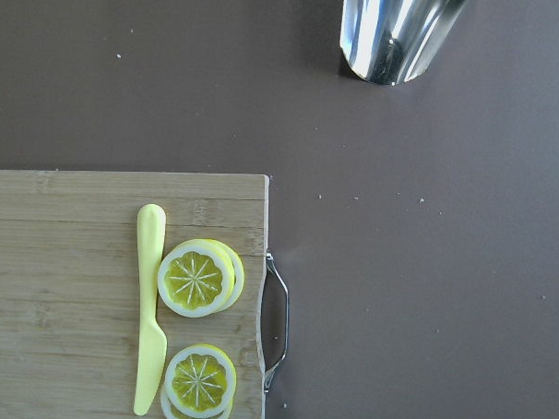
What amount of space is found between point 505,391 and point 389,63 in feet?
0.913

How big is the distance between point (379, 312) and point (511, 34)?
243mm

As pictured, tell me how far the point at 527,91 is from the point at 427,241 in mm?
140

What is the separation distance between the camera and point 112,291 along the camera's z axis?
352 mm

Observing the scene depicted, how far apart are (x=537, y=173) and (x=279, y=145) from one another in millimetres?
206

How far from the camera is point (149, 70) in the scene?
36.1cm

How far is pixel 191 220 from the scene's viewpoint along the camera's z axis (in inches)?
13.52

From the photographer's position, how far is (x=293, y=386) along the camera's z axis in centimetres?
35.7

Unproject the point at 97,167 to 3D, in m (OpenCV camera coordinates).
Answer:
(-0.156, -0.036, 0.368)

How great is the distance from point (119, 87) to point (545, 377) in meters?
0.424

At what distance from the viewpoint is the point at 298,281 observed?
0.354 metres

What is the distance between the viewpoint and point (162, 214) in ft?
1.115

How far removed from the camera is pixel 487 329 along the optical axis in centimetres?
34.1

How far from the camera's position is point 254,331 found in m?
0.343

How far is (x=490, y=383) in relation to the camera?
0.342 m

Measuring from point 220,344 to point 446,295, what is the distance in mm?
188

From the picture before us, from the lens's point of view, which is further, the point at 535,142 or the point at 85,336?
the point at 85,336

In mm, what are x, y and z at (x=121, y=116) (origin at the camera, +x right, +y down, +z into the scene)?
(-134, -79, 364)

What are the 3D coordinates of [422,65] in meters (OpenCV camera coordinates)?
(0.109, -0.111, 0.327)
